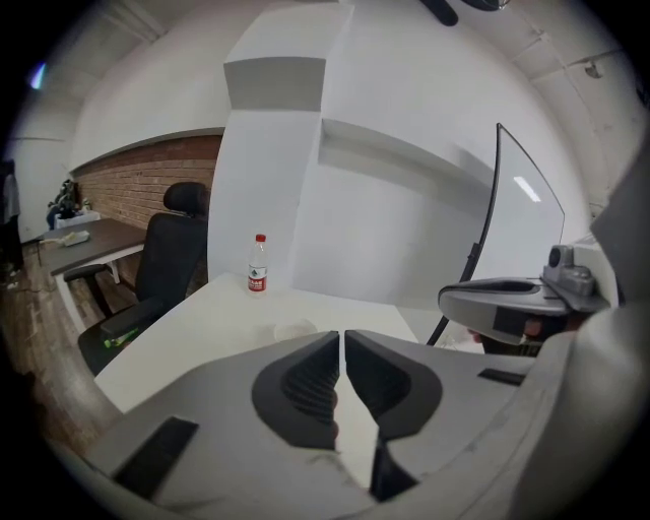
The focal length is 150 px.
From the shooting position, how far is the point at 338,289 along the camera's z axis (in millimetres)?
824

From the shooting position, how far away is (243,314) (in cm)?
40.5

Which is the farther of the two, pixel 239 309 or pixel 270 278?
pixel 270 278

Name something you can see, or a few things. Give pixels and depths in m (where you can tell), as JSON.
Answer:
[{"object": "cup", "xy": [295, 329], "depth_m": 0.336}, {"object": "red label", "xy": [257, 285], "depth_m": 0.472}, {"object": "black office chair", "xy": [172, 258]}]

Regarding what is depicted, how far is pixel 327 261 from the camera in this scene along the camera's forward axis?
778 mm

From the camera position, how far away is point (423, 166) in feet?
2.09

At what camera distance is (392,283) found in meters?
0.82

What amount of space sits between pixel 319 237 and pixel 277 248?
0.23m

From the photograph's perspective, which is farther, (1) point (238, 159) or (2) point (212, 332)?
(1) point (238, 159)

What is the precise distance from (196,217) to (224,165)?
0.38 meters

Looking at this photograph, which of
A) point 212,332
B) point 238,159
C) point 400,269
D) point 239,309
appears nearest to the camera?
point 212,332

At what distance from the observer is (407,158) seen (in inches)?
24.78

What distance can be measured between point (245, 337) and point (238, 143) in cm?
66.8

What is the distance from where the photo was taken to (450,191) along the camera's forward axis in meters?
0.67

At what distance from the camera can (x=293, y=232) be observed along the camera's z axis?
0.55m

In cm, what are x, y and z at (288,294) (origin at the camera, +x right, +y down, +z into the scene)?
(-16.2, 14.3, 57.5)

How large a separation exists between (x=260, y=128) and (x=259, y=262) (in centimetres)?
50.1

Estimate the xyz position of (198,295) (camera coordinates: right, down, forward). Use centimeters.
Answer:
(-43.3, 12.4, 40.4)
